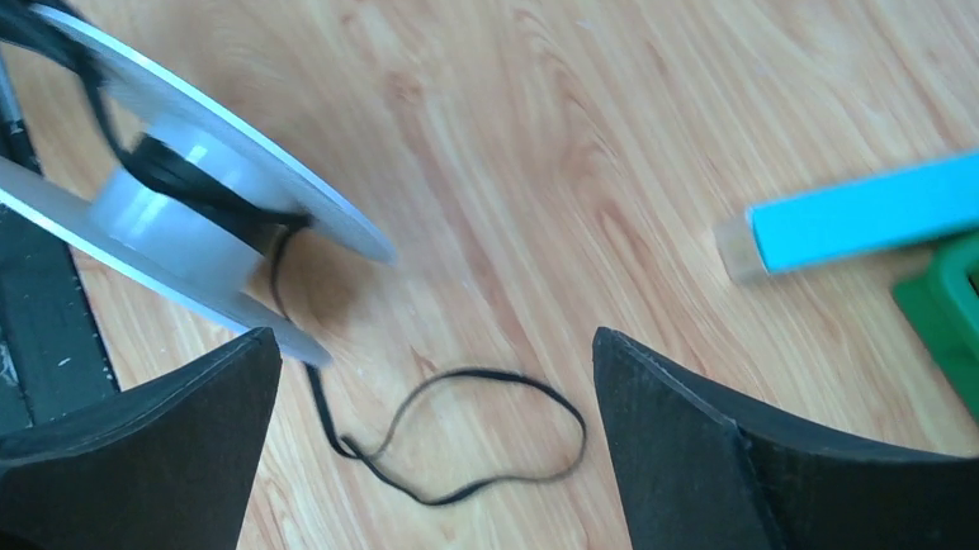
Operator: In normalised coordinates running from -1 at the right edge to +1 at the left edge, is the green tray at x=936, y=295's horizontal coordinate negative or positive?
A. negative
B. positive
Robot: A
Operator: Pulling the reel at x=137, y=228 to centre it in the picture: is the leading edge its right or left side?
A. left
B. right
Robot: B
Operator: If the green tray at x=936, y=295 were slid sideways to the farther side edge of the photo, which edge would it reach, right or left?
A. right
B. left
Robot: B
